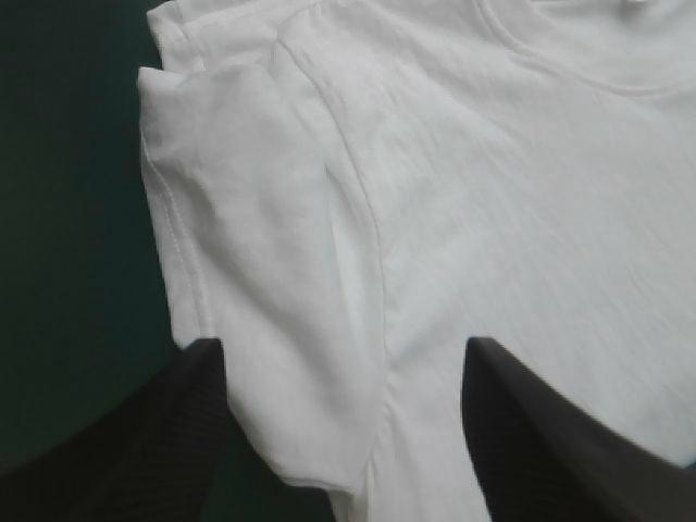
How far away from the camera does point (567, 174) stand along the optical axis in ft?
0.839

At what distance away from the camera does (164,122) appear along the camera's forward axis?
22.9cm

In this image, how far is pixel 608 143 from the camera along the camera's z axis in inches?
10.26

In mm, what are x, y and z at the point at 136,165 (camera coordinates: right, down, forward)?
(-95, -32, 249)

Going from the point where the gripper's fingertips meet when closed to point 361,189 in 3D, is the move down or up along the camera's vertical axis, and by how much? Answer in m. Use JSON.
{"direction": "up", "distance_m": 0.051}

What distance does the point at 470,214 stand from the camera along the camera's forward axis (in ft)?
0.813

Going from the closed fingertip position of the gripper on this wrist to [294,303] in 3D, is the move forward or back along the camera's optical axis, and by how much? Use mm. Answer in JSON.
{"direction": "forward", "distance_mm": 88}

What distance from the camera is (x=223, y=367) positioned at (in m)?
0.115

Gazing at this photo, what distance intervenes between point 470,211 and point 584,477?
7.38 inches

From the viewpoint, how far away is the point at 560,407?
8.7 centimetres

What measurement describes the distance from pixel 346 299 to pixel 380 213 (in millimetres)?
44

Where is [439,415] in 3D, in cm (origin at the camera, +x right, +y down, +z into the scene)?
(4.0, 7.5, 22.3)

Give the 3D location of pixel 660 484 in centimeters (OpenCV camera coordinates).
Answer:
(3.8, 3.0, 6.6)

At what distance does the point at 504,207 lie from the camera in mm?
250

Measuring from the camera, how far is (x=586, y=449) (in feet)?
0.246

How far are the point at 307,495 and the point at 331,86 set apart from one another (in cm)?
17.6

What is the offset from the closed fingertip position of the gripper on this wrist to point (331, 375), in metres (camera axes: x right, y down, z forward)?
(-0.006, 0.022, 0.083)

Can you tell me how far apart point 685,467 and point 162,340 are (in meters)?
0.223

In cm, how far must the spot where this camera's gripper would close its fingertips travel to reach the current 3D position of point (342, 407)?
8.9

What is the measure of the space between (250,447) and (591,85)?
23.2 cm

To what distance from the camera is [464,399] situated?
0.117m
